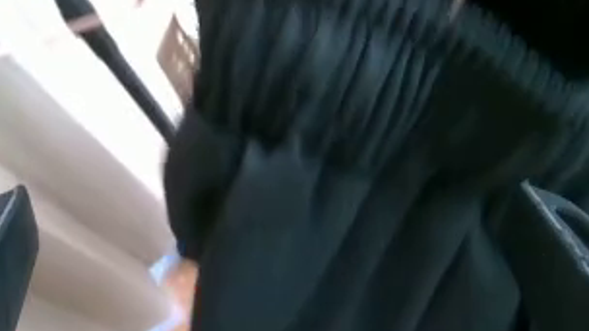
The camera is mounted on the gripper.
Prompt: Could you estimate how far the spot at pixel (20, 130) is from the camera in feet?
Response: Its depth is about 2.9 ft.

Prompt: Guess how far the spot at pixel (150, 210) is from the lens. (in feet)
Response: That's 4.1 ft.

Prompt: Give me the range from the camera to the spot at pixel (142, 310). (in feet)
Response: 4.0 ft, roughly.

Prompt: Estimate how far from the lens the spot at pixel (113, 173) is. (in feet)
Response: It's 3.6 ft away.

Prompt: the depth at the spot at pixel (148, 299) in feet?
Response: It's 4.0 ft away.

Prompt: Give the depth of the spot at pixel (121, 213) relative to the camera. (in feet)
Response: I'd say 3.9 ft.

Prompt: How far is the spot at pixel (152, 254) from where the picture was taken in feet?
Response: It's roughly 4.4 ft from the lens.

